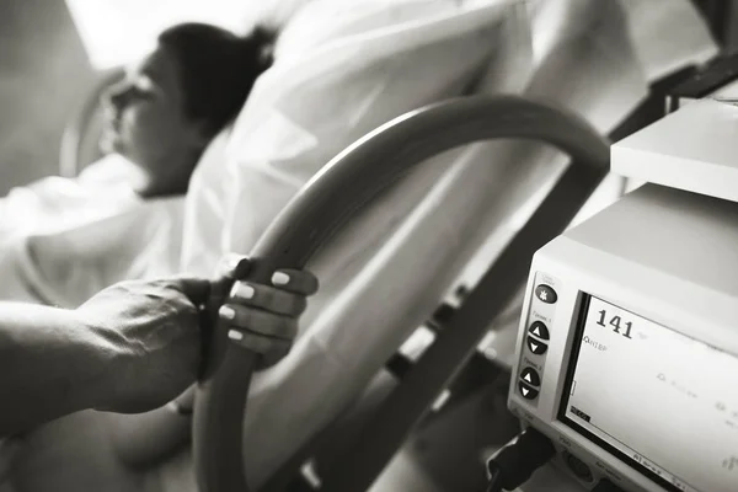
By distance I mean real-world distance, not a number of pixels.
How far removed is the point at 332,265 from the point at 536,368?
9.1 inches

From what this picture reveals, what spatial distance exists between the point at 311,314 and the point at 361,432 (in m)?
0.19

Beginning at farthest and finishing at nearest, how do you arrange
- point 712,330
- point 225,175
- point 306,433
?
point 225,175
point 306,433
point 712,330

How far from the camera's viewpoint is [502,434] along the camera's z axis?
85 centimetres

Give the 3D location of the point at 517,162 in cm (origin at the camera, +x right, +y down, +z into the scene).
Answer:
(17, -10, 64)

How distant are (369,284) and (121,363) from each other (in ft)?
0.85

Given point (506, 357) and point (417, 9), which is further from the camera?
point (506, 357)

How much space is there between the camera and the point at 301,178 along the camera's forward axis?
595 mm

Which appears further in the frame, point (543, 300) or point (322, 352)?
point (322, 352)

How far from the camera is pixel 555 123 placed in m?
0.56

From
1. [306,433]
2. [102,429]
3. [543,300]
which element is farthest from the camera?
[306,433]

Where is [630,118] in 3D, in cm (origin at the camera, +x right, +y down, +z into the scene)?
(35, -17, 74)

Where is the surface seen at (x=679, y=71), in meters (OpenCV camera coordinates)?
(0.44, -0.25, 0.77)

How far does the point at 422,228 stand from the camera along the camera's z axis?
0.60 metres

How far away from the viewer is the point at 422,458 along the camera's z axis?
2.68ft

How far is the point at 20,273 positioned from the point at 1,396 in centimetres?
53

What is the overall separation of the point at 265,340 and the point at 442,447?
49cm

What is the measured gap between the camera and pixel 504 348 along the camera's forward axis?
909mm

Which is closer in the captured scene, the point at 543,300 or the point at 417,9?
the point at 543,300

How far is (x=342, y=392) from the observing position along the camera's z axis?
2.03ft

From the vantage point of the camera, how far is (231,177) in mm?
678

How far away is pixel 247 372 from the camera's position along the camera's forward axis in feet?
1.49

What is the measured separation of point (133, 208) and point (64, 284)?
18 cm
